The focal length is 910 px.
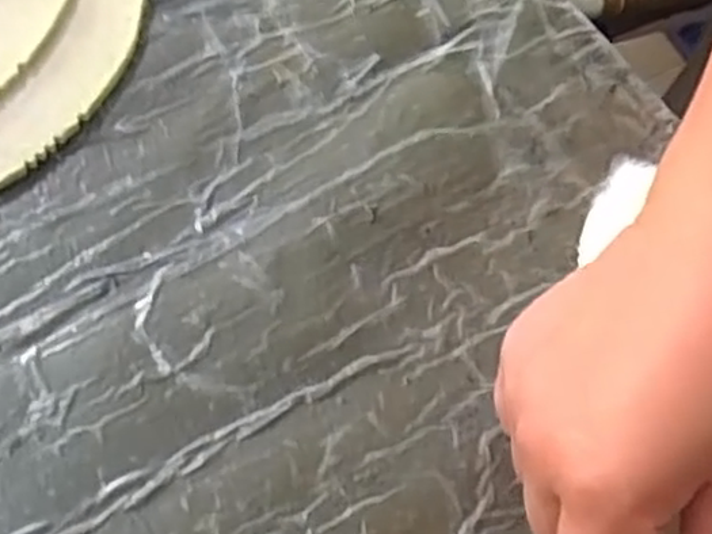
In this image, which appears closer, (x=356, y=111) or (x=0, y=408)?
(x=0, y=408)

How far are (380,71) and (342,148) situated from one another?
0.04 meters

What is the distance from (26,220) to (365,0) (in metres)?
0.17

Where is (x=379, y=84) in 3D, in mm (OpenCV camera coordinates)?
(9, -75, 376)

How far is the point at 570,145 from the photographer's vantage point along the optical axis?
14.70 inches

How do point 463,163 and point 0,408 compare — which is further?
point 463,163

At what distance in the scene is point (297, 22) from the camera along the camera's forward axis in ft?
1.26

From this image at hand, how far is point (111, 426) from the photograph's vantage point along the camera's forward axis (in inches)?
12.14

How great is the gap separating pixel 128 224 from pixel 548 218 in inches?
6.40

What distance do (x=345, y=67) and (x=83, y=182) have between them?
117mm

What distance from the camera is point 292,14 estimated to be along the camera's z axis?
0.39m

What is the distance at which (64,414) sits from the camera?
12.12 inches

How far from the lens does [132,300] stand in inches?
12.91

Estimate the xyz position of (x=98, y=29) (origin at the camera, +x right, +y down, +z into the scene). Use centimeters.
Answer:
(-10.5, -9.7, 36.4)

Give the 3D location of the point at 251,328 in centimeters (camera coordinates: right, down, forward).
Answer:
(-3.8, 2.2, 32.6)

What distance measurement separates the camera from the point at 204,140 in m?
0.36

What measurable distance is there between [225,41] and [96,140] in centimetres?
7.0

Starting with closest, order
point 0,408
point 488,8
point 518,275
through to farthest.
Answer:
1. point 0,408
2. point 518,275
3. point 488,8

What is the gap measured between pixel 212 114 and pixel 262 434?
0.435ft

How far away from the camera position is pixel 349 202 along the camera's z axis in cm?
35.1

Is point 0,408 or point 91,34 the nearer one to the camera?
point 0,408

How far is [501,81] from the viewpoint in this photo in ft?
1.24

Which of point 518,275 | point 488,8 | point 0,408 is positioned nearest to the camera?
point 0,408
